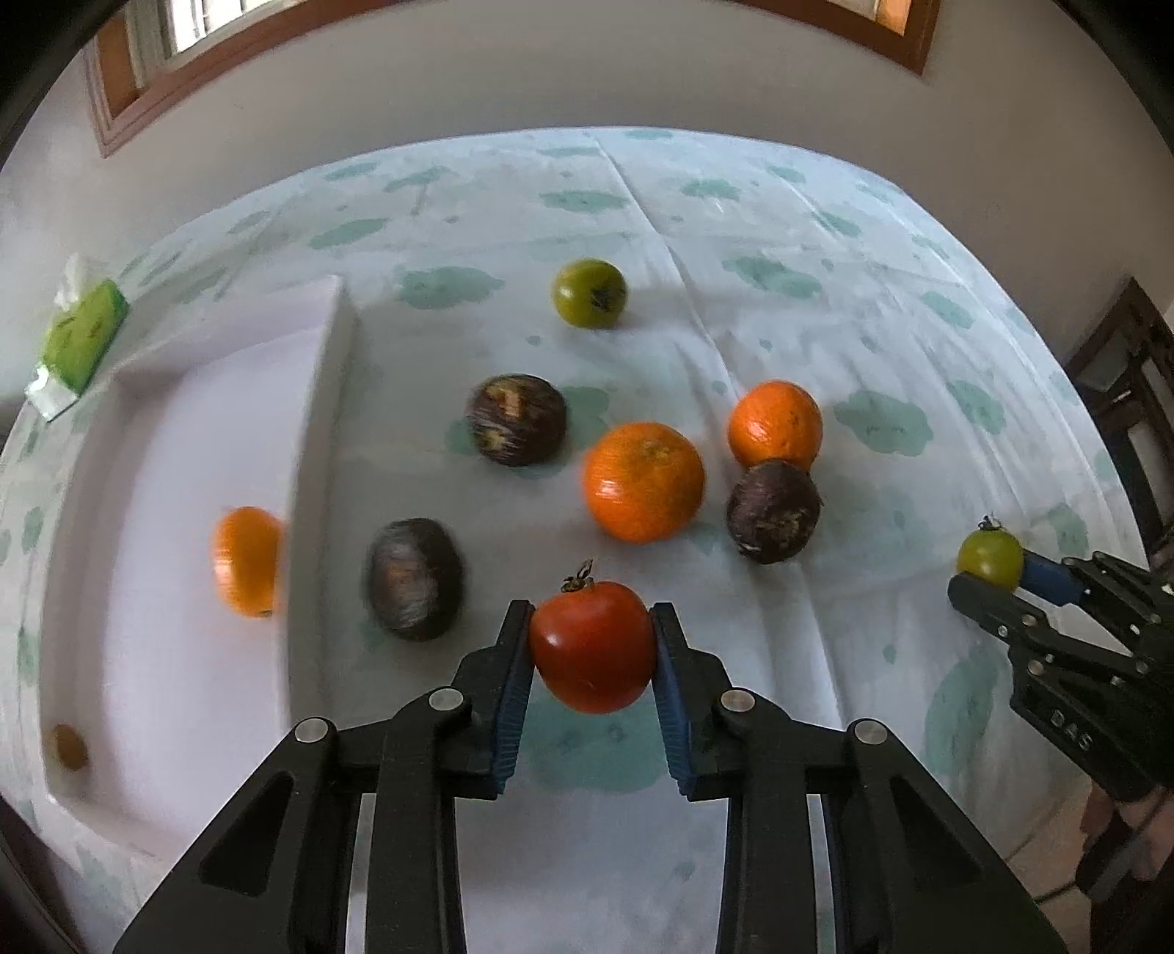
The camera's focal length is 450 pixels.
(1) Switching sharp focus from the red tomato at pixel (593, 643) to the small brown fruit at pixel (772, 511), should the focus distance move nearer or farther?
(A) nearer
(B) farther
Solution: (B)
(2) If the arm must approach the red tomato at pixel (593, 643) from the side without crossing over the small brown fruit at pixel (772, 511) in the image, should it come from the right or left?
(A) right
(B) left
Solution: (B)
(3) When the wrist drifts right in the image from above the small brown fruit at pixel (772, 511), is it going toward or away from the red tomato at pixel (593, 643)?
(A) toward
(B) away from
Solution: (B)
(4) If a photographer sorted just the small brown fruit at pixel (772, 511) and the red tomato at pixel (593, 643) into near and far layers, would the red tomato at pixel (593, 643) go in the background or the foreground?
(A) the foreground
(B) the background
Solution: (A)
